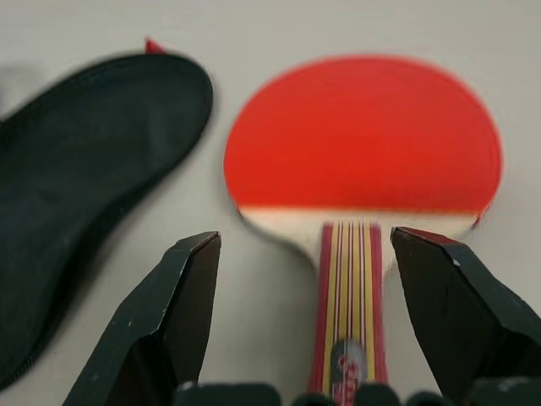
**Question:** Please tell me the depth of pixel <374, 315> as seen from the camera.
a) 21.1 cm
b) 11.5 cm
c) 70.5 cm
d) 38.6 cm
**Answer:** b

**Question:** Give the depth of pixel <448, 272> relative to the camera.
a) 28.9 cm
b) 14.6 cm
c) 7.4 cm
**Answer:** c

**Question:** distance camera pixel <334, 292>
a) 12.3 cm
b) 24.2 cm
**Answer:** a

